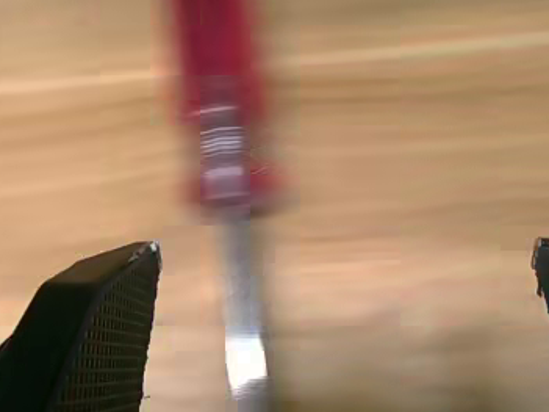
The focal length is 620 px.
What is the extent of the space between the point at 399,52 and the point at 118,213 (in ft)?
0.28

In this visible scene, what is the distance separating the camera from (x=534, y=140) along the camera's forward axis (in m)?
0.15

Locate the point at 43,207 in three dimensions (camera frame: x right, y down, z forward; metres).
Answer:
(-0.061, 0.000, 0.166)

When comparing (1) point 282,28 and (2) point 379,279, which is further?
(1) point 282,28

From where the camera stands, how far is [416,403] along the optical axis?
13.6cm

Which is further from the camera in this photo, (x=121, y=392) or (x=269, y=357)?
(x=269, y=357)

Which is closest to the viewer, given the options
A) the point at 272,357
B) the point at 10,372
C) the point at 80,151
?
the point at 10,372

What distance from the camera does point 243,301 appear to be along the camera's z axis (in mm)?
150

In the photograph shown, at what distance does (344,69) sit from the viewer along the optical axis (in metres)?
0.17

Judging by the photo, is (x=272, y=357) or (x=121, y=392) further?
(x=272, y=357)

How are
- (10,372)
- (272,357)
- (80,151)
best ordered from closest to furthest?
(10,372) → (272,357) → (80,151)

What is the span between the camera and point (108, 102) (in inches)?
6.79

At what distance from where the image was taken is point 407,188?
0.505 feet

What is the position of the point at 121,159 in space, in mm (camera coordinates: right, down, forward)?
(-41, -13, 167)

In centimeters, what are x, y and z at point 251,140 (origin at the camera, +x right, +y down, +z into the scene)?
(-0.6, -1.7, 16.2)

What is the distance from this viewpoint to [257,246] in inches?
6.06

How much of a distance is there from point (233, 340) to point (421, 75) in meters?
0.08

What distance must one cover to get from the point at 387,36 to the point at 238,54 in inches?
1.61

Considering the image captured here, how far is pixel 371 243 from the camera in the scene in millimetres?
151

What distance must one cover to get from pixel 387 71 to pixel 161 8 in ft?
0.22

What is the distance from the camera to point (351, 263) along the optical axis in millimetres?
150
